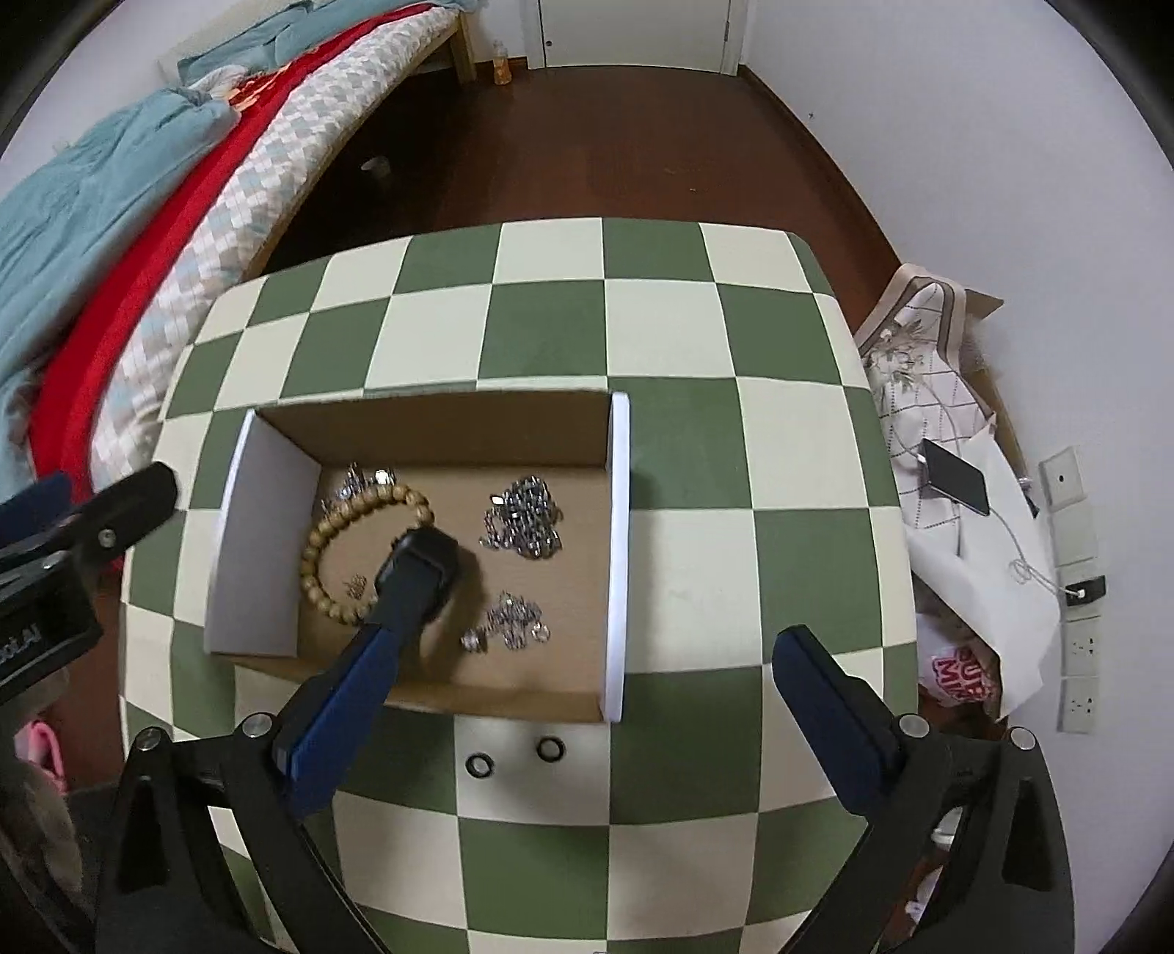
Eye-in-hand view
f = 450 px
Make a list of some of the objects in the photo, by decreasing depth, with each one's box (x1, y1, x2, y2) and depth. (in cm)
- black smartphone: [920, 439, 991, 516]; 47.3 cm
- wooden bead bracelet: [300, 484, 434, 625]; 22.5 cm
- silver chain necklace: [481, 475, 562, 559]; 22.3 cm
- cardboard box: [205, 391, 630, 722]; 21.9 cm
- black ring: [465, 752, 495, 779]; 19.1 cm

